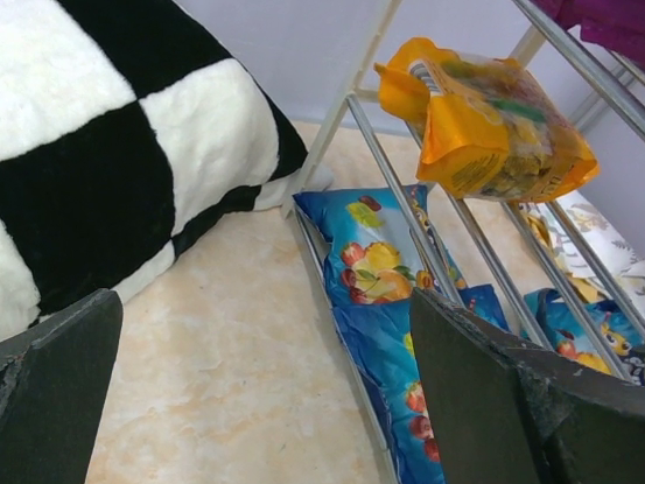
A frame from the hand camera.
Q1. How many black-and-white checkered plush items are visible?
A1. One

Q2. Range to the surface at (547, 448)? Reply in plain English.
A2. 8.3 cm or so.

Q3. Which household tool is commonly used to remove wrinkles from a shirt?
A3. A clothes iron

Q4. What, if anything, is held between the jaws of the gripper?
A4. Nothing is held between the jaws.

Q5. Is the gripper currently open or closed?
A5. The gripper is open.

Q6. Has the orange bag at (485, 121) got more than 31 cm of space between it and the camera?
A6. Yes

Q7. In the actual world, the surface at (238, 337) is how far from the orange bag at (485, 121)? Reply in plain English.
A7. It's about 29.8 cm.

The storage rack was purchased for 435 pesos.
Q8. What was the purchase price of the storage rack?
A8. The storage rack cost 435 pesos.

